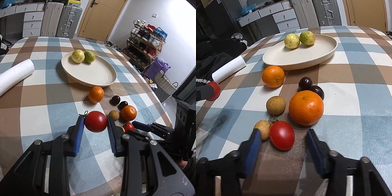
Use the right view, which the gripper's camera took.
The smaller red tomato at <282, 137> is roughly 2.8 centimeters across.
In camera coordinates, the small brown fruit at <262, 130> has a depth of 13.3 centimeters.
